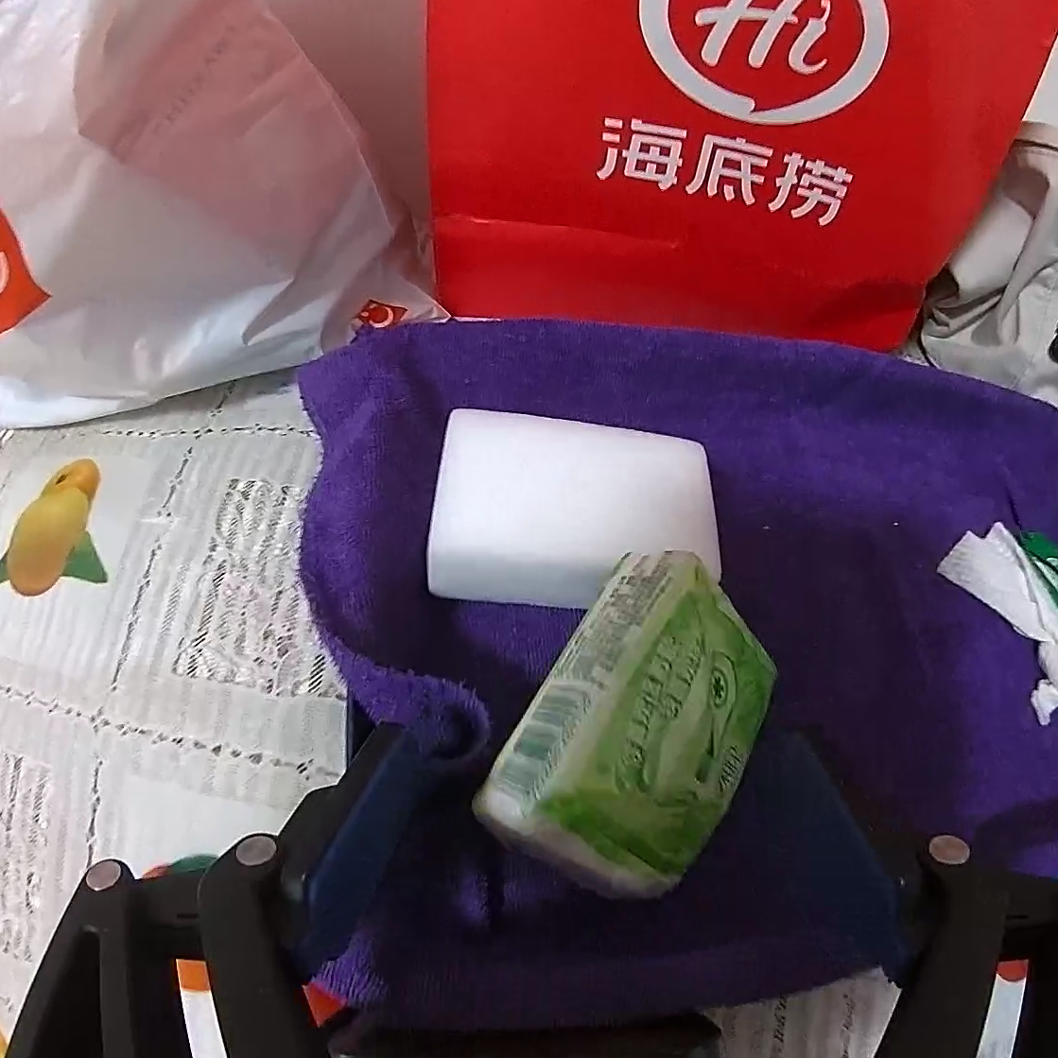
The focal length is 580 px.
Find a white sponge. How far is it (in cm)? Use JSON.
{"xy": [565, 510], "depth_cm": 15.4}
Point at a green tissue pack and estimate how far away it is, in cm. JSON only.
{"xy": [639, 728], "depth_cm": 11.9}
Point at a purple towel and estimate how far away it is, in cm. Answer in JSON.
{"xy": [846, 489], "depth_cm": 22.1}
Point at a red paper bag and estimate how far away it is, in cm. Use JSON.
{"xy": [745, 120], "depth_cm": 15.4}
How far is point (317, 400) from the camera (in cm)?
17.0
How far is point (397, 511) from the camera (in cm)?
15.2
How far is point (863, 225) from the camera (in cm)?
18.7
